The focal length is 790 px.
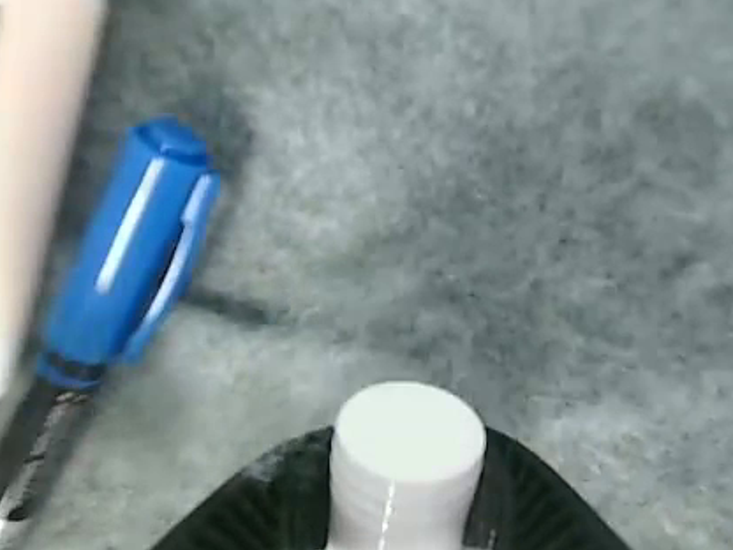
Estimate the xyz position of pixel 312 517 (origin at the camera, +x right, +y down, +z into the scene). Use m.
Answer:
(-0.008, 0.035, 0.114)

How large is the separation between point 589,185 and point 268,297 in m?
0.058

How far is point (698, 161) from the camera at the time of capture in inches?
4.91

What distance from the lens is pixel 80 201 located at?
13.8 cm

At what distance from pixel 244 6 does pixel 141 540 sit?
10.6cm

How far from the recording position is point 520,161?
128mm

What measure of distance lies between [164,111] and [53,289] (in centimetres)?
3.9

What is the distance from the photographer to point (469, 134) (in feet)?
0.418

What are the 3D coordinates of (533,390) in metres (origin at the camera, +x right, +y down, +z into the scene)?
(0.030, 0.021, 0.141)

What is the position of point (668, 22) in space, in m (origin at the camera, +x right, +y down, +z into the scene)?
(0.046, -0.038, 0.119)

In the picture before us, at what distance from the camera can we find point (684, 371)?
0.136 metres

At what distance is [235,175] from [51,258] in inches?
1.40

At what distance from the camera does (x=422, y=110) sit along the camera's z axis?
0.127 metres

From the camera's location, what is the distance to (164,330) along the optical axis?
145mm

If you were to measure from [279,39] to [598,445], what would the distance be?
0.293 ft

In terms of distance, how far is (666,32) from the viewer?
119 mm

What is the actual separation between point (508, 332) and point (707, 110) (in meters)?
0.048

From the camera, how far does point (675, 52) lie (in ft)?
0.394
